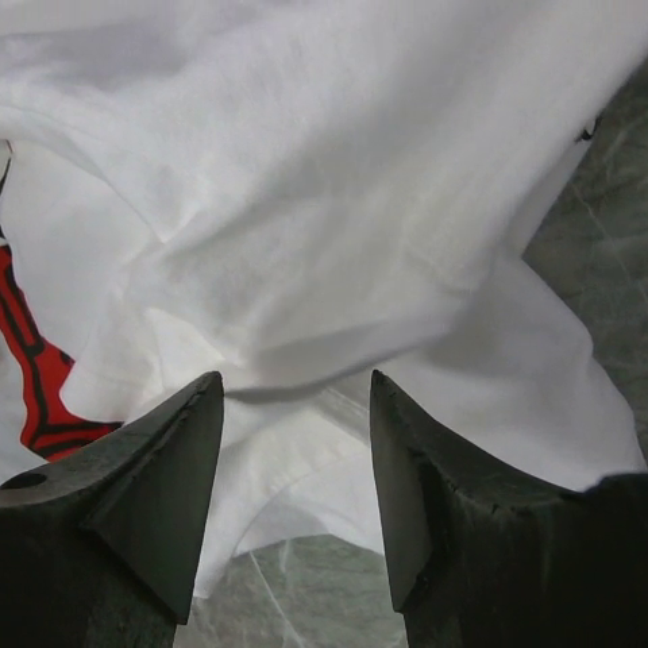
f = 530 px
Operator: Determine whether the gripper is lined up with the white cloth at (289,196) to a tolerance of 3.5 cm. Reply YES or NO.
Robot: NO
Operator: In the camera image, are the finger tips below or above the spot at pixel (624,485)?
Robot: The finger tips appear above the spot at pixel (624,485) in the camera image.
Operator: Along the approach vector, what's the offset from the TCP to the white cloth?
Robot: 1.7 cm from the fingertips.
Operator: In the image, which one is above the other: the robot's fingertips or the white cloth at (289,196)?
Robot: The white cloth at (289,196) appears above the robot's fingertips in the image.
